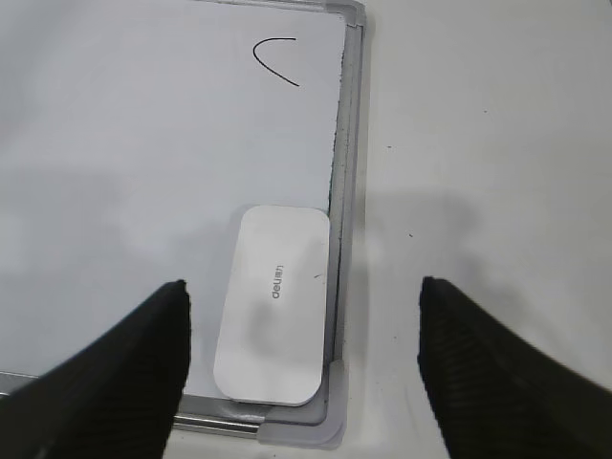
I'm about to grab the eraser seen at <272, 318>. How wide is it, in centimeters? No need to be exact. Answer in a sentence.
The span of the eraser seen at <272, 318> from edge to edge is 6 cm.
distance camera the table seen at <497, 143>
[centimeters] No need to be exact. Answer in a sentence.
The table seen at <497, 143> has a depth from the camera of 42 cm.
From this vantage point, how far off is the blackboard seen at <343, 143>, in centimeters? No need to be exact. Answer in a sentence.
From where the picture was taken, the blackboard seen at <343, 143> is about 41 cm away.
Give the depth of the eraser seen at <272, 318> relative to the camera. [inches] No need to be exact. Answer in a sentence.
The eraser seen at <272, 318> lies at roughly 11 in from the camera.
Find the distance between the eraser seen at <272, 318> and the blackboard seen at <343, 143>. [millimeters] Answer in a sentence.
The distance separating the eraser seen at <272, 318> and the blackboard seen at <343, 143> is roughly 187 mm.
